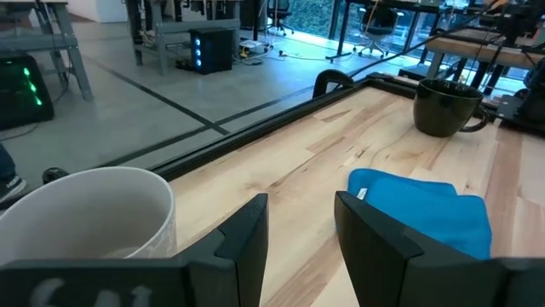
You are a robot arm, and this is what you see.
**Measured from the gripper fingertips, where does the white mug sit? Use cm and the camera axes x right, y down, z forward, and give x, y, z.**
(-15.8, 3.1, 11.7)

